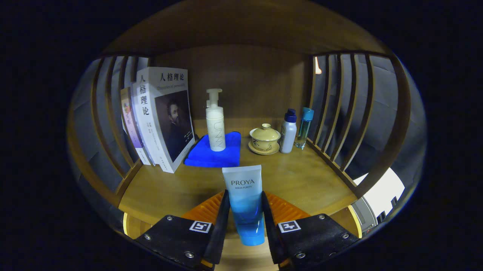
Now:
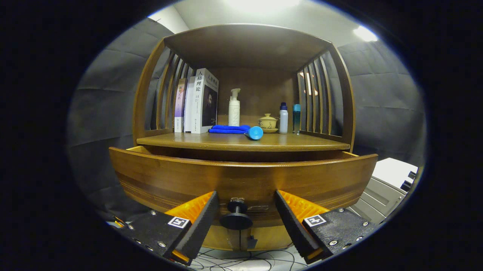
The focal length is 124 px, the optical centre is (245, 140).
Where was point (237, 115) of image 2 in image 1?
[220, 133]
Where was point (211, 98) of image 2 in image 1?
[176, 108]
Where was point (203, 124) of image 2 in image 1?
[174, 156]
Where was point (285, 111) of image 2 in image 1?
[292, 125]
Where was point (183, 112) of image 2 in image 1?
[142, 142]
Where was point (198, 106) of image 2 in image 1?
[156, 140]
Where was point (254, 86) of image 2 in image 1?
[244, 72]
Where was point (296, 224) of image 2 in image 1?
on the gripper
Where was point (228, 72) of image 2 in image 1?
[203, 52]
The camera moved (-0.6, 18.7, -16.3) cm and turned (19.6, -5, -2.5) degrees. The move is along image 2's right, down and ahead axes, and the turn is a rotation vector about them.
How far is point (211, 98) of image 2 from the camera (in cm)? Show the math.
In image 1: (176, 108)
Lens distortion: too large to triangulate
Depth ≈ 44.9 cm
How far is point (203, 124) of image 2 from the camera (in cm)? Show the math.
In image 1: (174, 156)
Lens distortion: too large to triangulate
Depth ≈ 40.4 cm
